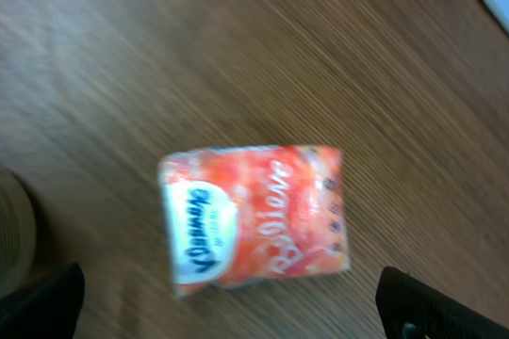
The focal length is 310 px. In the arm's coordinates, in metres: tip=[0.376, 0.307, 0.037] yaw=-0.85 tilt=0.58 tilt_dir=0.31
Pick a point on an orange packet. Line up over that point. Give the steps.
Orange packet: pixel (252, 216)
Where the gripper would land: (218, 269)
Offset right in the image ≈ 0.012 m
Offset up in the image ≈ 0.019 m
Image right, in the arm's axes = (cos(yaw), sin(yaw)) = (cos(-0.85), sin(-0.85)) = (0.660, -0.751)
Image up, in the arm's axes = (-sin(yaw), cos(yaw)) = (0.751, 0.660)
Move = offset right × image right + offset up × image up = 0.012 × (0.660, -0.751) + 0.019 × (0.751, 0.660) = (0.022, 0.004) m
New position = tip + move = (0.376, 0.307) + (0.022, 0.004) = (0.398, 0.311) m
Length of the move = √(0.022² + 0.004²) = 0.022 m
Lined up before moving (within 0.02 m)? 0.022 ≥ 0.02, so no
